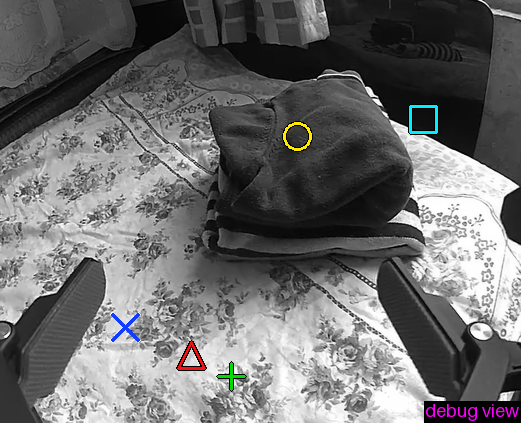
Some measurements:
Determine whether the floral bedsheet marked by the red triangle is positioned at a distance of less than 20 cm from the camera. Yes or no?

no

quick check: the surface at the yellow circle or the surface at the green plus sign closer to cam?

the surface at the green plus sign

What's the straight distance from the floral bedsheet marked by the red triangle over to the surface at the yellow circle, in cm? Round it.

approx. 22 cm

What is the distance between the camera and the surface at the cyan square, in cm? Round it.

approx. 65 cm

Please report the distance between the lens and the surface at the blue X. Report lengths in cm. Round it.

approx. 27 cm

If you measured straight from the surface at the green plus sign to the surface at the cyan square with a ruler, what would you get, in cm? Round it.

approx. 65 cm

